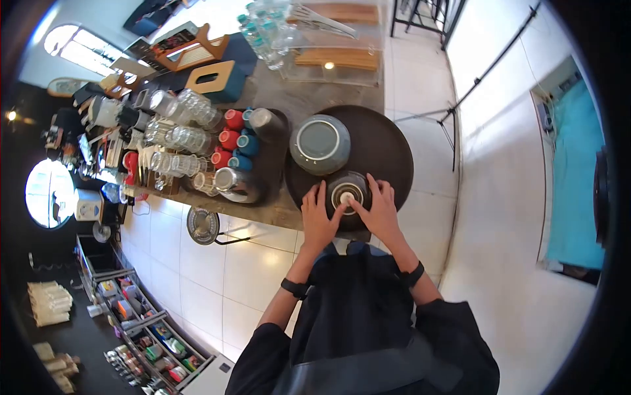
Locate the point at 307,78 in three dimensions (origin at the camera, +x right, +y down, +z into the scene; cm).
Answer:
(1.1, -38.2, 57.1)

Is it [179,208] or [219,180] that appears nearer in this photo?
[219,180]

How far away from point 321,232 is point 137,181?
876 mm

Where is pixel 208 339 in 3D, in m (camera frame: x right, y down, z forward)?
(-1.060, 1.582, 1.658)

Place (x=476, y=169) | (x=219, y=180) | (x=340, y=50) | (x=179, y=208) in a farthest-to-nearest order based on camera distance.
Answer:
(x=179, y=208)
(x=476, y=169)
(x=340, y=50)
(x=219, y=180)

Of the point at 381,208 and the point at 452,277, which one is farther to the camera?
the point at 452,277

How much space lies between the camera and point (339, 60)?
0.543m

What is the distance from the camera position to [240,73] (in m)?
0.627

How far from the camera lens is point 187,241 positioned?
179.5 cm

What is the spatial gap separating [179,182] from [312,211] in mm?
524

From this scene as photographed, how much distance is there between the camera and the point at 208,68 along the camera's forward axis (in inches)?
21.84

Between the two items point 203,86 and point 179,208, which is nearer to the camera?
point 203,86

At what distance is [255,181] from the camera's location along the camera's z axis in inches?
22.21

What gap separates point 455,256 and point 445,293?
26.3cm

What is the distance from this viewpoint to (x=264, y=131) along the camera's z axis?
21.27 inches

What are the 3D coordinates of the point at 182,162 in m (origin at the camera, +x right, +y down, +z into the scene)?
(-0.363, -0.104, 0.518)

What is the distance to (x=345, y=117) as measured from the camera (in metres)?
0.530

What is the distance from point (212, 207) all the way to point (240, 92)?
0.414m

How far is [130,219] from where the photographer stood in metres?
2.093

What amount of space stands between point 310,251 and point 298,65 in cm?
58.1

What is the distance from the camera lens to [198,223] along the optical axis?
120.2 centimetres

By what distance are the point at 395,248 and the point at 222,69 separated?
0.728 meters

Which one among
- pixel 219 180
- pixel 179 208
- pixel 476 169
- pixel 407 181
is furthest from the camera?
pixel 179 208
